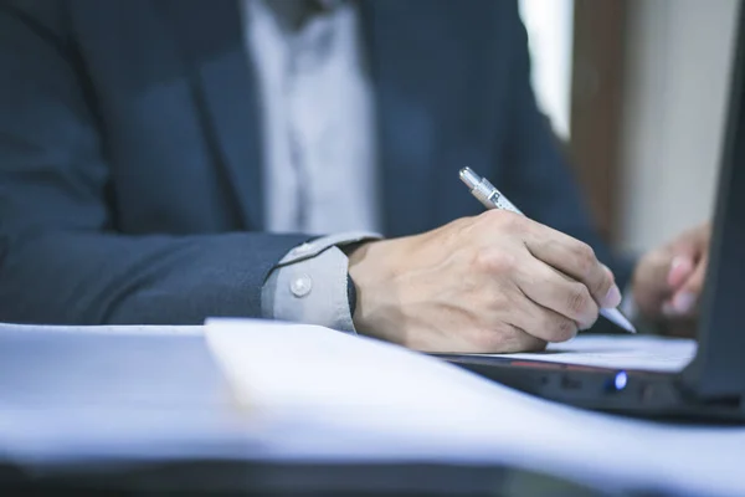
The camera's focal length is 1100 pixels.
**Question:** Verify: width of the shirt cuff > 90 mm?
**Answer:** No

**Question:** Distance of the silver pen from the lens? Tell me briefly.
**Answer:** About 582 mm from the camera.

